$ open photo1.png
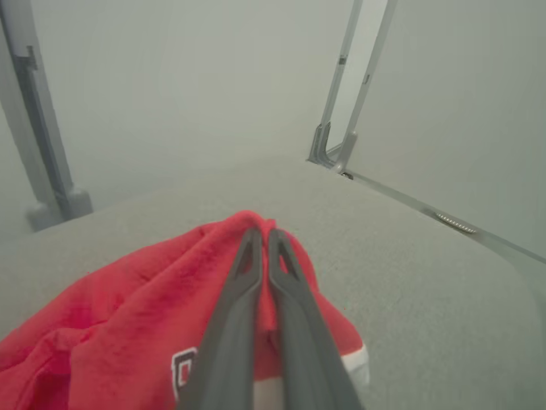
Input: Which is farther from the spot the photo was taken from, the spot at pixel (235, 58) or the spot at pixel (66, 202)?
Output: The farther one is the spot at pixel (235, 58).
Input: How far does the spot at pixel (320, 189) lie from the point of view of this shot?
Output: Roughly 46.9 centimetres.
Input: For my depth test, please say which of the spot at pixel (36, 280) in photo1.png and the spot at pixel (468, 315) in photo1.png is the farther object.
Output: The spot at pixel (468, 315) in photo1.png lies farther out.
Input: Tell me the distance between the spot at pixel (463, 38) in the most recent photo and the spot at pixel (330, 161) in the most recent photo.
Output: Approximately 66.0 centimetres.
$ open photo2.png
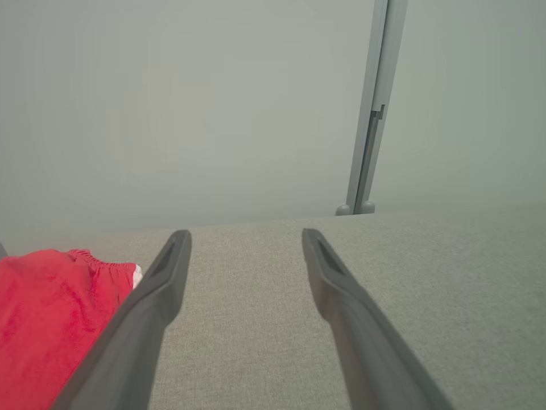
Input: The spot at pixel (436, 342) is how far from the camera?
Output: Roughly 26.0 centimetres from the viewpoint.
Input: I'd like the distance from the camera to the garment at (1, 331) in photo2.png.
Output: I'd estimate 19.8 centimetres.
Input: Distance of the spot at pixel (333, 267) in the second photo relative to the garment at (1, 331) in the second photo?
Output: Roughly 27.6 centimetres in a straight line.
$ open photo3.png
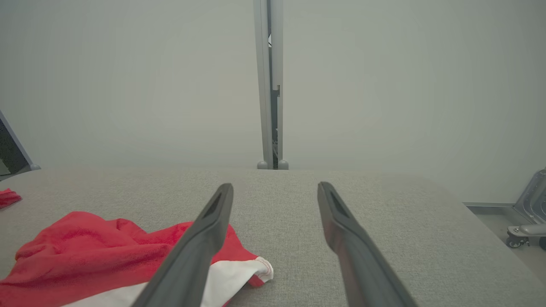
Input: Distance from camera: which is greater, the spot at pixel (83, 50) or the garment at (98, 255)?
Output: I'd go with the spot at pixel (83, 50).
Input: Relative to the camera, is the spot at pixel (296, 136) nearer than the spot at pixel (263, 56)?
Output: nope
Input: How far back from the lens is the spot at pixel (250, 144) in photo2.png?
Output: Its depth is about 68.4 centimetres.
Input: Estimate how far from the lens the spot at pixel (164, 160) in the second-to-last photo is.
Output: Approximately 65.7 centimetres.
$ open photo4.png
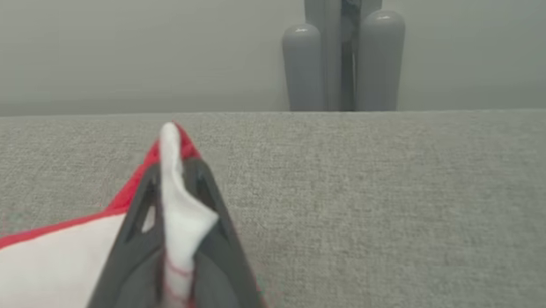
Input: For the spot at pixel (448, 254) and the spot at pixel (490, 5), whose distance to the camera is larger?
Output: The spot at pixel (490, 5), I'd say.
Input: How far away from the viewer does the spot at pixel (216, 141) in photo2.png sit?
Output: Depth: 66.4 centimetres.
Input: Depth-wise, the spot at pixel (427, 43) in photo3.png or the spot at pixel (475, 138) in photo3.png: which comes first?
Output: The spot at pixel (427, 43) in photo3.png.
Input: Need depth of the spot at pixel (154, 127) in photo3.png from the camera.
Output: I'd say 73.8 centimetres.
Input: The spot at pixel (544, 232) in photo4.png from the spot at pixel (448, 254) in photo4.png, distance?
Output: It comes to 2.8 centimetres.
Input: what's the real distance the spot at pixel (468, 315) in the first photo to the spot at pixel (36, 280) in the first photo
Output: Somewhere around 43.5 centimetres.
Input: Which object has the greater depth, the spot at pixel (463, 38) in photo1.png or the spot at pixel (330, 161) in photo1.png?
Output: It would be the spot at pixel (330, 161) in photo1.png.
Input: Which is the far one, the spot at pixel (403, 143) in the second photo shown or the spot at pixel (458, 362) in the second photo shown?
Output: The farther one is the spot at pixel (403, 143) in the second photo shown.
